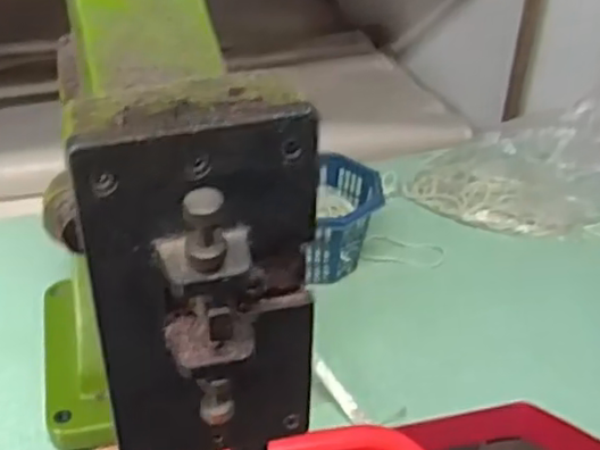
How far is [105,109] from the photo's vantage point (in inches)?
8.80

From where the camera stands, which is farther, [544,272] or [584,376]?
[544,272]

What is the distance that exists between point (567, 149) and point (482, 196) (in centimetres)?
15.4

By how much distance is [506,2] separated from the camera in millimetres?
1540

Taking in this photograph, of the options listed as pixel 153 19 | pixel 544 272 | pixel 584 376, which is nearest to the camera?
pixel 153 19

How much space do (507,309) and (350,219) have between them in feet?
0.525

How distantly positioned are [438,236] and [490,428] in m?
0.225

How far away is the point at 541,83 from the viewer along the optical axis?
1.617 m

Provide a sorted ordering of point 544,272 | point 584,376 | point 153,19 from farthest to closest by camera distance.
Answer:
point 544,272 > point 584,376 > point 153,19

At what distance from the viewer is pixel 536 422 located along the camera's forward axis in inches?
23.99

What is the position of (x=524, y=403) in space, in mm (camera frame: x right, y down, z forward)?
(170, 137, 618)

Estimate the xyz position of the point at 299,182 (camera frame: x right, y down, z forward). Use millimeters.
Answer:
(-1, -14, 238)

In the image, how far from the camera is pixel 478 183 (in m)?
0.812

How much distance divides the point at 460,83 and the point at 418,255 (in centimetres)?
105.0

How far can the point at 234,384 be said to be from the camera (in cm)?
26.2

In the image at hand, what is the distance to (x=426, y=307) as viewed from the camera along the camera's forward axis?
703 mm

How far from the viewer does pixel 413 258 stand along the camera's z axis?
29.80 inches

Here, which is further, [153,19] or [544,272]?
[544,272]

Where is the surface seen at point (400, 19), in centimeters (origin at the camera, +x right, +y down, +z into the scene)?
(26.6, -56.0, 207.6)

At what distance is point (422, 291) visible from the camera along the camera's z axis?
720 mm

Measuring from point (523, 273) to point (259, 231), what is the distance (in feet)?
1.782

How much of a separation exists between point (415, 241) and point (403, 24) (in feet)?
4.626
